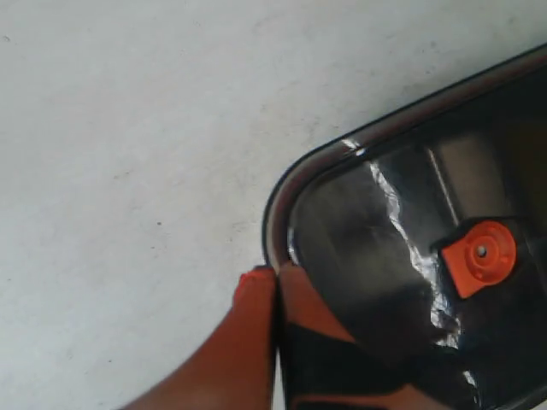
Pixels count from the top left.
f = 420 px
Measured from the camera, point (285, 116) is 10in away.
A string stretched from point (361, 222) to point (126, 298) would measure 6in.
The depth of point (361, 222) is 10in.
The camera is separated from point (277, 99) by 10in.
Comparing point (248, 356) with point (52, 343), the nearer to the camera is point (248, 356).
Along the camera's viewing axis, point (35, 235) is 9in out.
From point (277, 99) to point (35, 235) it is 6in.
